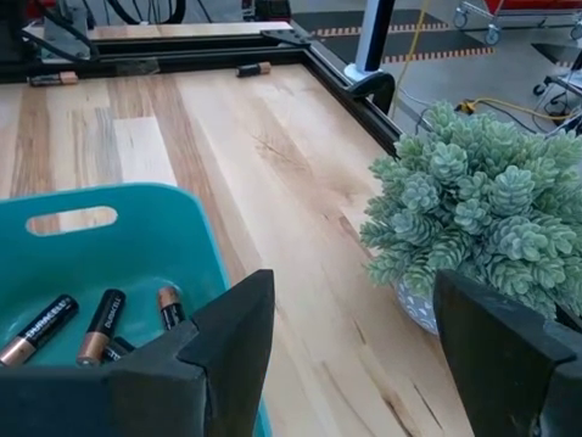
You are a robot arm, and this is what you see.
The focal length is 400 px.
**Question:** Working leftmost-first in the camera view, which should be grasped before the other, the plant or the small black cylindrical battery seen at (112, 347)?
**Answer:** the small black cylindrical battery

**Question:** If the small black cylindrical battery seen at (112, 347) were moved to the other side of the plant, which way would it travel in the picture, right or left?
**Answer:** right

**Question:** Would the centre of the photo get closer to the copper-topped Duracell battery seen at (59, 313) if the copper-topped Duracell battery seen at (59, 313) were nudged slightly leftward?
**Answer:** no

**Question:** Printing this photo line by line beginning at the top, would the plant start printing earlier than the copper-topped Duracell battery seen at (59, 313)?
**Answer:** yes

